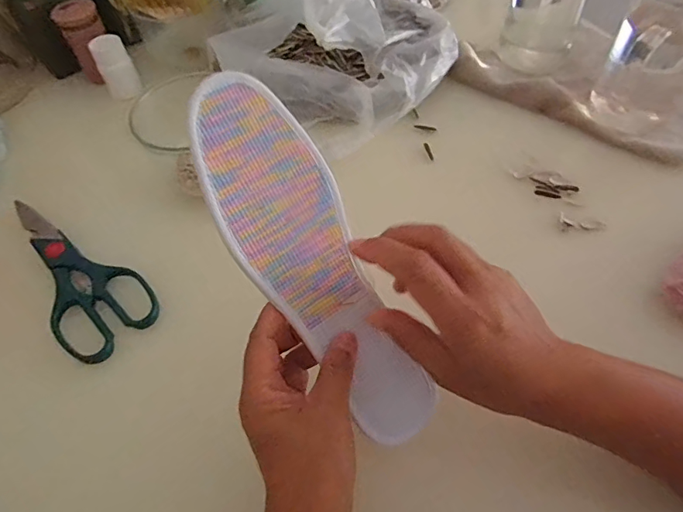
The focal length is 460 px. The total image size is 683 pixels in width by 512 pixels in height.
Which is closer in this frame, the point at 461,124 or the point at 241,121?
the point at 241,121

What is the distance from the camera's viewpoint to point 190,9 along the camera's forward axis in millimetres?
505

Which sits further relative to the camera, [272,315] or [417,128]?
[417,128]

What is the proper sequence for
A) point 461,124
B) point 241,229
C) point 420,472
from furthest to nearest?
point 461,124
point 420,472
point 241,229

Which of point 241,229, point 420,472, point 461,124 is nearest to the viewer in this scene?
point 241,229

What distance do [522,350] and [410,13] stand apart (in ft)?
1.518

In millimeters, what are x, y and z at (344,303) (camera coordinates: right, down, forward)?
(2, 30, 290)

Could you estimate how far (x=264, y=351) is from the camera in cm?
26.4

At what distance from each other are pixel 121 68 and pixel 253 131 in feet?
1.193

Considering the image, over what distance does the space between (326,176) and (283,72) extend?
252 millimetres

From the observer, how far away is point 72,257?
41.2cm

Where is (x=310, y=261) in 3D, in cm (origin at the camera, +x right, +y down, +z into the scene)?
(-1.9, 0.4, 28.5)

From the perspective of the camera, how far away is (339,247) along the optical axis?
0.961 feet

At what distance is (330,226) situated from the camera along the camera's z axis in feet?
0.960

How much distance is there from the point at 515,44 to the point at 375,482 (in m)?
0.495

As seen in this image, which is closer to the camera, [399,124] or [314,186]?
[314,186]

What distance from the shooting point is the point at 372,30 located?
470 millimetres

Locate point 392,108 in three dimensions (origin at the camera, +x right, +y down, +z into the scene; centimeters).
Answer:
(5.4, -15.6, 48.9)

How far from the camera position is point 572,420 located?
26.2 centimetres

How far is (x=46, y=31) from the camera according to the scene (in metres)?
0.553

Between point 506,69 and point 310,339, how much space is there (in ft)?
1.418

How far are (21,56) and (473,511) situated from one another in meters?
0.730

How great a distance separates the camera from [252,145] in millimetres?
275
